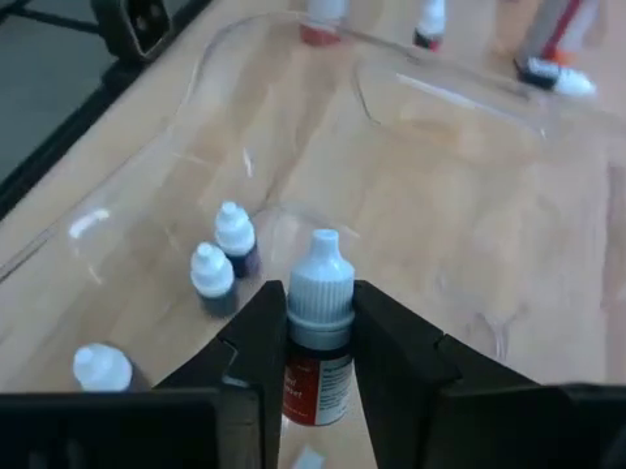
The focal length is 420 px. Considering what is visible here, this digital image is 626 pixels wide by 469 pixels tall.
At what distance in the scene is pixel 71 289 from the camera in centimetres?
21.1

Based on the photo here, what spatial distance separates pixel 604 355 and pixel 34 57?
6.756 ft

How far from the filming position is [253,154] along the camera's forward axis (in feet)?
0.878

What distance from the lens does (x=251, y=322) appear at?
8.1cm

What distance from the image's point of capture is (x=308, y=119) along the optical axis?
0.942ft

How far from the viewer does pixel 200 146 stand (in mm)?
270

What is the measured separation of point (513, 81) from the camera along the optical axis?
31.7cm

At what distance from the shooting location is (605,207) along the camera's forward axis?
254mm

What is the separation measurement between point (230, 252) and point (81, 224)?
4.12 inches

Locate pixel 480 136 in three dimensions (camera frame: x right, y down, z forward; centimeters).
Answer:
(10.9, -6.4, 28.4)

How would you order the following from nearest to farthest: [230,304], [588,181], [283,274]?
[230,304] < [283,274] < [588,181]

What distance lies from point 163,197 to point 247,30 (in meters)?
0.179

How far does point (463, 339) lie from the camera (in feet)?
0.676

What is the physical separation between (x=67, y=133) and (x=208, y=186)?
0.111 metres

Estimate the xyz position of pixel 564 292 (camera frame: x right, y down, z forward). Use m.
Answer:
(0.126, 0.029, 0.222)

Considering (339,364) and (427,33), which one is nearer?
(339,364)

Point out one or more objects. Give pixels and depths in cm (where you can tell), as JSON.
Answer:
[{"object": "red label", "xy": [304, 387], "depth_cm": 10.0}, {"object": "clear shallow plastic tray", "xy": [153, 147]}]

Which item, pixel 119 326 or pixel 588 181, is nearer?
pixel 119 326
